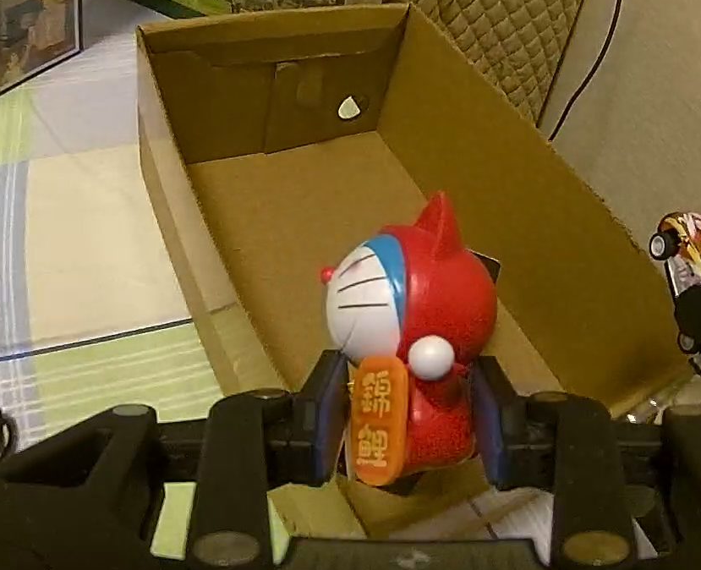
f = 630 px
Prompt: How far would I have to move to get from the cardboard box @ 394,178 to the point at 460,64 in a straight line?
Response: 12.7 cm.

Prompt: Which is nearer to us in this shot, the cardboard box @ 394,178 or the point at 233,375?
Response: The point at 233,375.

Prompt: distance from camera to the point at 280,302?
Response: 42.6 cm.

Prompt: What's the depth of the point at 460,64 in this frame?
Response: 42.2 cm.

